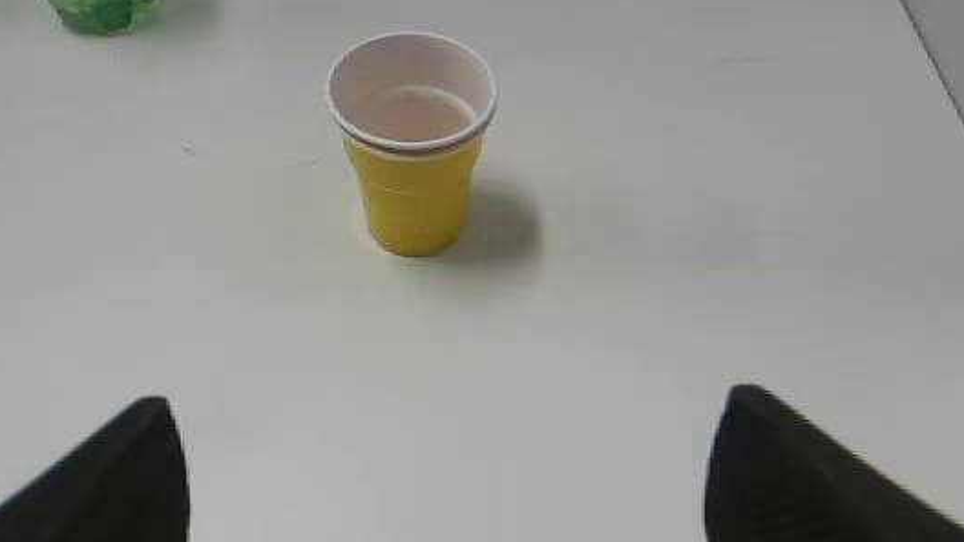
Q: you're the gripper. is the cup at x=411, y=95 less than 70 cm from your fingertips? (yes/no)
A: yes
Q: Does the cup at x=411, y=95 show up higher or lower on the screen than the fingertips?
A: higher
